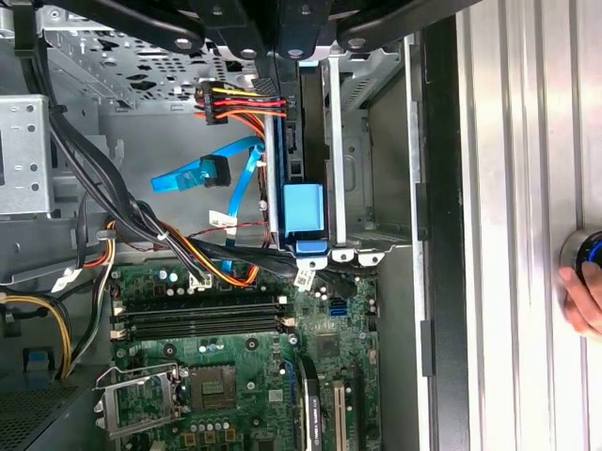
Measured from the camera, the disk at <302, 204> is 208mm away.
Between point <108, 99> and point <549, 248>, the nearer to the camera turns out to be point <108, 99>.
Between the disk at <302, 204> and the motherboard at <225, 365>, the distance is 210mm.
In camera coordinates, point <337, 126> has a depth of 212mm.
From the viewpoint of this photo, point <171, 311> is 308mm away.
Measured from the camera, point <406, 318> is 286mm away.
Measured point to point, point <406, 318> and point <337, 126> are 159mm apart.
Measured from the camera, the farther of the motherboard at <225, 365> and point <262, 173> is the motherboard at <225, 365>.
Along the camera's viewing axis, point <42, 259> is 236mm out.
